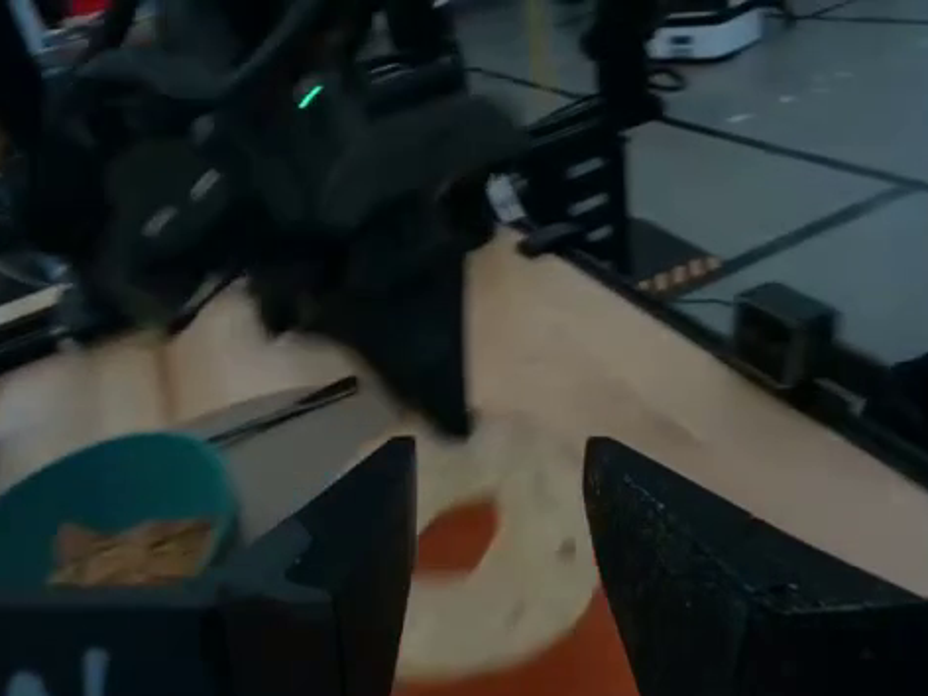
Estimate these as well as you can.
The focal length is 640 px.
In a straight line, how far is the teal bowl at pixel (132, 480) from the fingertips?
~29.6cm.
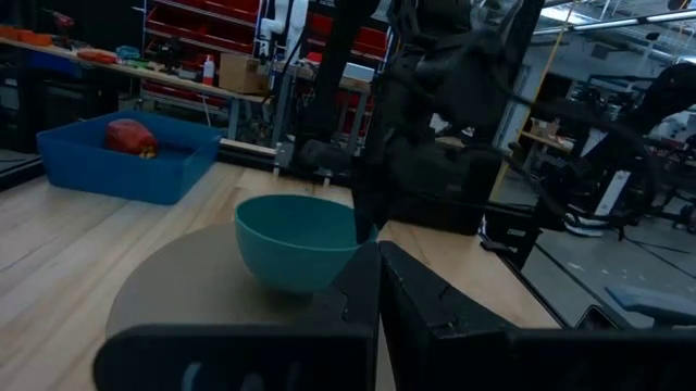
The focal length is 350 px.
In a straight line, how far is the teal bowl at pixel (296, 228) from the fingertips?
~33.6cm.
